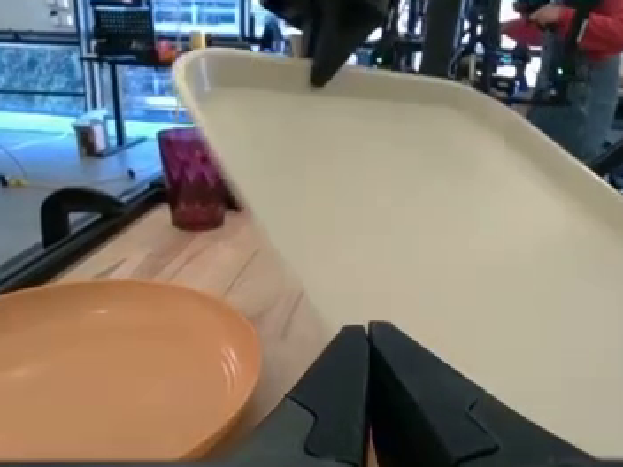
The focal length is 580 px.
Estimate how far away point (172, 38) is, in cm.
395.8
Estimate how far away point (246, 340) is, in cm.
40.2
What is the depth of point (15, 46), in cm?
439.0
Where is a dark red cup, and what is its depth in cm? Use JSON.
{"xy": [192, 176], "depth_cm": 67.3}
